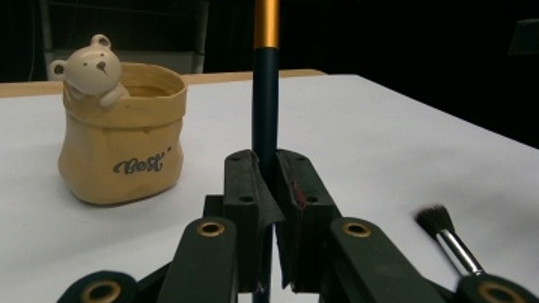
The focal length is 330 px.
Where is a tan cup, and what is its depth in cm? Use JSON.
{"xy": [122, 151], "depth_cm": 19.7}
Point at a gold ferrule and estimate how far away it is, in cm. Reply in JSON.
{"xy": [270, 32], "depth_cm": 8.6}
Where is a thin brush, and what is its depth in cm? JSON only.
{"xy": [432, 219], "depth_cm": 24.7}
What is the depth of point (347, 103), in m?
0.490
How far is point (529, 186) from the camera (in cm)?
34.8
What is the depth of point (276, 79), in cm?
8.8
